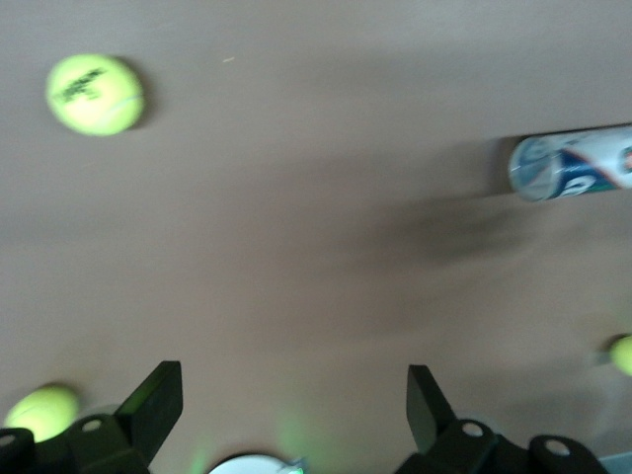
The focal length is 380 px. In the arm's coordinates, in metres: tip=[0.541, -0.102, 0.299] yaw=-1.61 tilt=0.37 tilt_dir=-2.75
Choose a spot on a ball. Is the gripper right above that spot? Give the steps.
Ball: at (93, 91)
Spot straight below the gripper: (265, 186)
Offset right in the picture ≈ -0.139 m
Offset up in the picture ≈ 0.111 m
Picture right, in the arm's axes = (cos(yaw), sin(yaw)) = (cos(-1.61), sin(-1.61)) = (-0.039, -0.999)
Picture up, in the arm's axes = (-sin(yaw), cos(yaw)) = (0.999, -0.039)
Move = offset right × picture right + offset up × picture up = -0.139 × (-0.039, -0.999) + 0.111 × (0.999, -0.039) = (0.116, 0.135) m
Goal = tip + move = (0.541, -0.102) + (0.116, 0.135) = (0.657, 0.033) m
Length of the move = √(0.116² + 0.135²) = 0.178 m
Lined up (within 0.02 m)? 0.178 ≥ 0.02, so no
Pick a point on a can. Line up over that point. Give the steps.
Can: at (556, 165)
Spot straight below the gripper: (265, 186)
Offset right in the picture ≈ 0.321 m
Offset up in the picture ≈ 0.021 m
Picture right, in the arm's axes = (cos(yaw), sin(yaw)) = (cos(-1.61), sin(-1.61)) = (-0.039, -0.999)
Picture up, in the arm's axes = (-sin(yaw), cos(yaw)) = (0.999, -0.039)
Move = offset right × picture right + offset up × picture up = 0.321 × (-0.039, -0.999) + 0.021 × (0.999, -0.039) = (0.008, -0.321) m
Goal = tip + move = (0.541, -0.102) + (0.008, -0.321) = (0.549, -0.423) m
Length of the move = √(0.008² + (-0.321)²) = 0.321 m
Lined up to begin with (within 0.02 m)? 0.321 ≥ 0.02, so no
